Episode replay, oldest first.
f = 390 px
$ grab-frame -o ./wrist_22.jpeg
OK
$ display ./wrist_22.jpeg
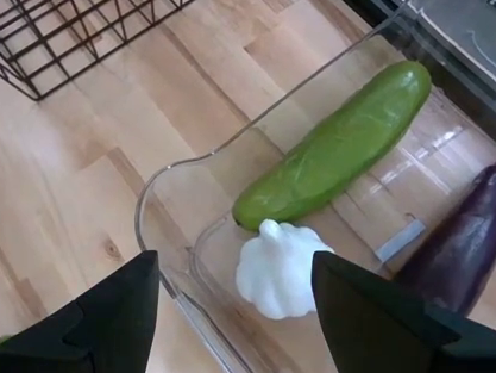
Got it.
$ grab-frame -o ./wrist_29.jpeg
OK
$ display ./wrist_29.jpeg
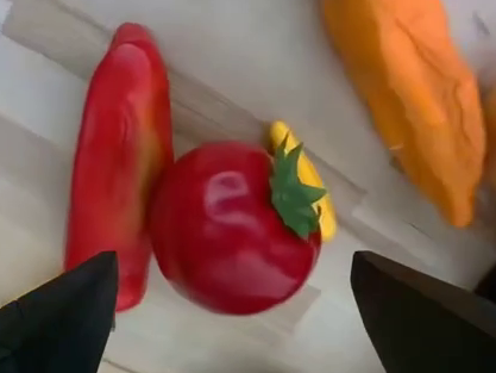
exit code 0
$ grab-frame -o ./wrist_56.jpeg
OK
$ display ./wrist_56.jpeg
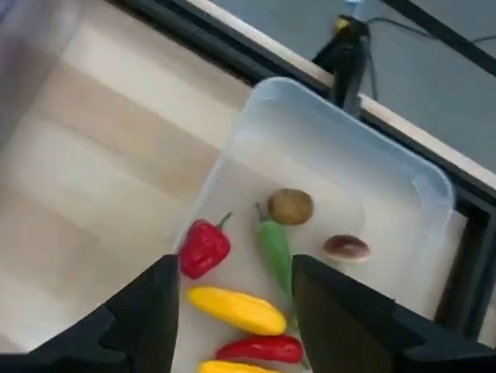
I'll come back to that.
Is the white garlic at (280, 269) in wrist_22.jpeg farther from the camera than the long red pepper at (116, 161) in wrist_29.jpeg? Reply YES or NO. YES
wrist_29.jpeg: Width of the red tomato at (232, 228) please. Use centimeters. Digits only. 4.8
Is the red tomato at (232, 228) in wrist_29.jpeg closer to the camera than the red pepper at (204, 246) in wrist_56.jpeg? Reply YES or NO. YES
